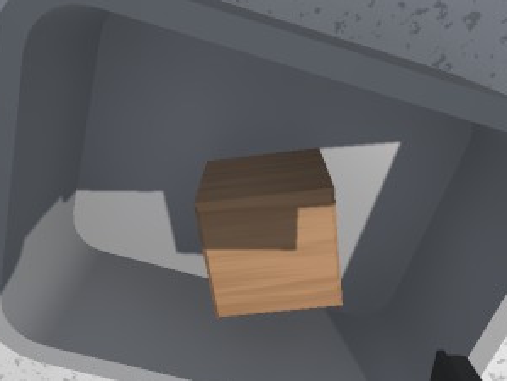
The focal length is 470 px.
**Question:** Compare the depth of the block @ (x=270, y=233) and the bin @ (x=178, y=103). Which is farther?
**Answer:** The bin, it's more distant.

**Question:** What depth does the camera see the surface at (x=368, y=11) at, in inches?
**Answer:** Close to 6.2 in.

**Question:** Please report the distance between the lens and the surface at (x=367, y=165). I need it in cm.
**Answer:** The surface at (x=367, y=165) sits about 17.5 cm away.

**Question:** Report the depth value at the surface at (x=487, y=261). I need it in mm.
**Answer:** Somewhere near 141 mm.

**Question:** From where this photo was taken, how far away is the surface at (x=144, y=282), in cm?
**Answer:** Looks like 18.0 cm.

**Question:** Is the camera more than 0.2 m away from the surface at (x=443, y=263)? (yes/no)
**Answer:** no

